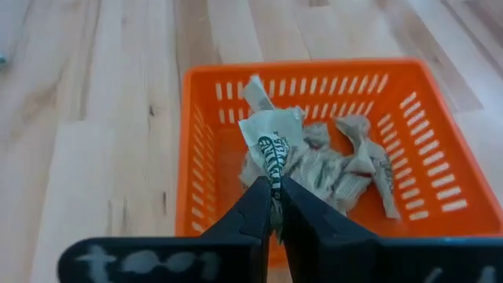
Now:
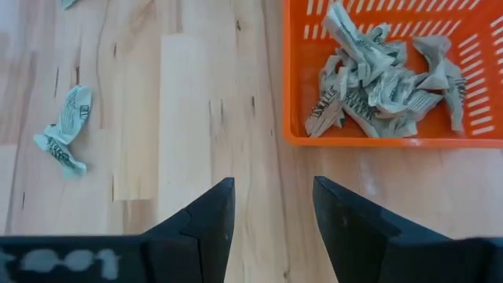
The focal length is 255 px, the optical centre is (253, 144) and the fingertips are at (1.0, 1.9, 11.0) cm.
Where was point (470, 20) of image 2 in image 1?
[381, 100]
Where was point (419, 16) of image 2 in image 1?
[333, 98]
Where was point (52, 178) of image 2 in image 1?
out of view
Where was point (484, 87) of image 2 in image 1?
[409, 168]
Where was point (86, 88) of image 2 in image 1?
out of view
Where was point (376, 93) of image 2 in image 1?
[295, 180]
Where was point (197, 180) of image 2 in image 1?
out of view
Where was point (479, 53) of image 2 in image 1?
[395, 133]
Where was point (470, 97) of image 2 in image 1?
[398, 179]
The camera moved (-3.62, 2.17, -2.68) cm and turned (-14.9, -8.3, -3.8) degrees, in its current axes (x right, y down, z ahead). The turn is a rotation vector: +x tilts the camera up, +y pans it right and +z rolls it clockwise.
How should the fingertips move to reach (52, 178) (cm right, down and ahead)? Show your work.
In image 1: out of view, so can't triangulate
Depth by eye ≈ 21.4 cm
Right of the camera ≈ -17.1 cm
Down from the camera ≈ 2.9 cm
Offset = (right, down, depth) − fingertips = (-17.1, 2.9, 21.4) − (1.0, 1.9, 11.0) = (-18.1, 1.0, 10.4) cm
Would the fingertips close on that exact spot? no
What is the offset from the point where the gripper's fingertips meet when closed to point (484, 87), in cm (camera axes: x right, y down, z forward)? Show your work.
In image 1: (409, 168)
Lens distortion: small
Without the rotation = (409, 168) rotated by (14.9, 8.3, 3.8) degrees = (466, 113)
Disparity in y = 113 − 87 = 26 px
Pixels from centre = 113 − 144 = -31 px
Depth = (focal length × move down − pixels from centre × move ahead) / disparity = (255 × 2.17 − (-31) × (-2.68)) / 26 = (553.35 − 83.08) / 26 = 470.27 / 26 = 18.1 cm
Right of the camera ≈ 16.6 cm
Down from the camera ≈ -4.1 cm
Offset = (right, down, depth) − fingertips = (16.6, -4.1, 18.1) − (1.0, 1.9, 11.0) = (15.6, -6.0, 7.1) cm
Would the fingertips close on that exact spot? no
